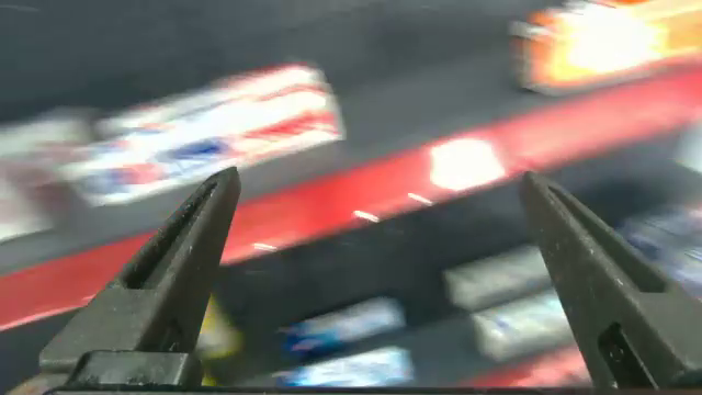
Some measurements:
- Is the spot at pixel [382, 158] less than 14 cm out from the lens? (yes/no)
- no
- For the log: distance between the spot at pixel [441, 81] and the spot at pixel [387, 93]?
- Best guess: 57 mm.
